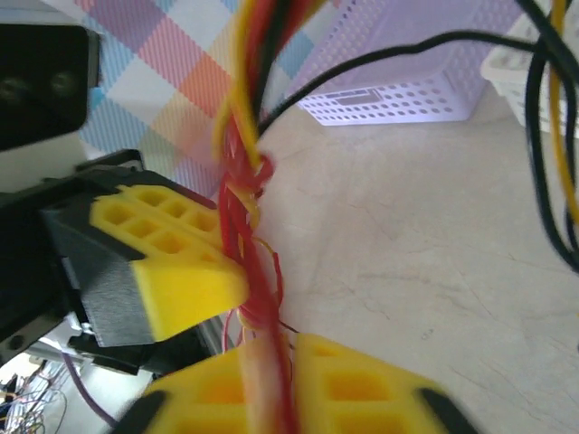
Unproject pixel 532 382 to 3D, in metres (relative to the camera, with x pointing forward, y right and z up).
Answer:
(0.233, 0.164, -0.109)

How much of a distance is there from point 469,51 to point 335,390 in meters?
0.373

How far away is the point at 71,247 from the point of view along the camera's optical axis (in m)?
0.124

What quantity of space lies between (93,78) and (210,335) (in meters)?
0.409

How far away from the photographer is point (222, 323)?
48.6cm

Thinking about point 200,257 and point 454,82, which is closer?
point 200,257

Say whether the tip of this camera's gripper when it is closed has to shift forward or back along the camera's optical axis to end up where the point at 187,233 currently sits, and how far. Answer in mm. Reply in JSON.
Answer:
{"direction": "forward", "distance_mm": 40}

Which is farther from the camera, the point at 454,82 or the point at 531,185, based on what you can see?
the point at 454,82

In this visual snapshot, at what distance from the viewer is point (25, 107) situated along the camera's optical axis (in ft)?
0.393

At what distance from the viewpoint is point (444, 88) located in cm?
34.2

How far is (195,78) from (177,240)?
2.023ft

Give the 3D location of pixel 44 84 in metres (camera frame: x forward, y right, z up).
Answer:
(0.122, -0.083, 0.046)

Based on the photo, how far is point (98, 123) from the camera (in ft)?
2.027

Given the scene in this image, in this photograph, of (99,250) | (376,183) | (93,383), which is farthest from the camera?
(93,383)

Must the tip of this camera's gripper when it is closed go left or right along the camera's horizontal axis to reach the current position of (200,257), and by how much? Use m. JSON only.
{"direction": "left", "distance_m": 0.031}

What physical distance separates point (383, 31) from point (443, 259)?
431 mm

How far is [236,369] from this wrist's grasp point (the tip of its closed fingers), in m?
0.024

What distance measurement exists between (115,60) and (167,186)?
0.564 metres

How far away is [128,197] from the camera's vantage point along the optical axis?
14.1 cm

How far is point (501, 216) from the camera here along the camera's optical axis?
11.86 inches

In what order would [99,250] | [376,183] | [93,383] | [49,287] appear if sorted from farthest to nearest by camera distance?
[93,383] > [376,183] > [49,287] > [99,250]

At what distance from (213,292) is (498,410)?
0.747ft

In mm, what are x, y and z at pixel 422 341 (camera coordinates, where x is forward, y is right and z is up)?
(294, 114, -102)

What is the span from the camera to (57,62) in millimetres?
122

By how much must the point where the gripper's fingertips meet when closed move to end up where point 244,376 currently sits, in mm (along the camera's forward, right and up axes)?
(-22, -10, 3)

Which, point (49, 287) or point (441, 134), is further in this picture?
point (441, 134)

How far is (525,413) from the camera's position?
0.228 meters
